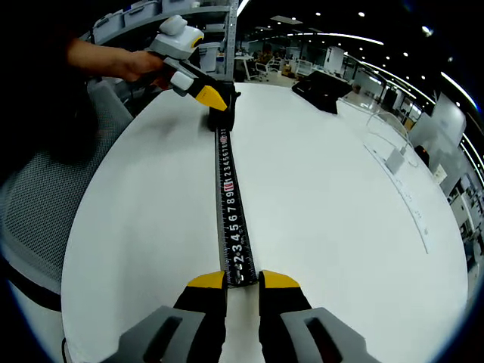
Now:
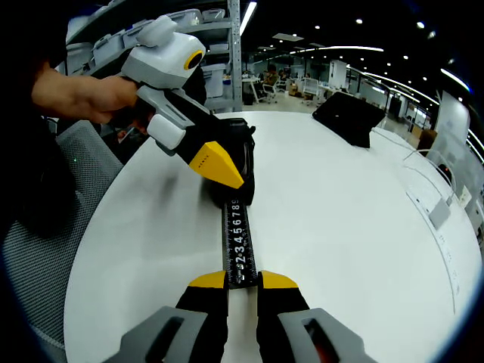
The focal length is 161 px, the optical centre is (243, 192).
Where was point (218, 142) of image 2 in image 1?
[213, 87]
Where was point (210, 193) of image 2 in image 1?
[204, 126]
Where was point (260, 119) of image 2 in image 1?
[245, 89]
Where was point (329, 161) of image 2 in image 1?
[294, 115]
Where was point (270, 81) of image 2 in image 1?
[263, 60]
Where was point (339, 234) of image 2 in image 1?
[290, 149]
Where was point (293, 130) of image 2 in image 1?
[270, 96]
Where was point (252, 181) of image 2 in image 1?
[232, 113]
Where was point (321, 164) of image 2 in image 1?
[287, 116]
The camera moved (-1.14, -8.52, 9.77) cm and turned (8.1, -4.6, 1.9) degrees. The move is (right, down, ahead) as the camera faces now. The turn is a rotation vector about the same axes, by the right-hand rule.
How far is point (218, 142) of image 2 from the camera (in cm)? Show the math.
In image 1: (213, 87)
Lens distortion: too large to triangulate
Depth by eye ≈ 14.6 cm
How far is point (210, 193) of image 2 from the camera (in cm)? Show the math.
In image 1: (204, 126)
Lens distortion: too large to triangulate
Depth by eye ≈ 20.6 cm
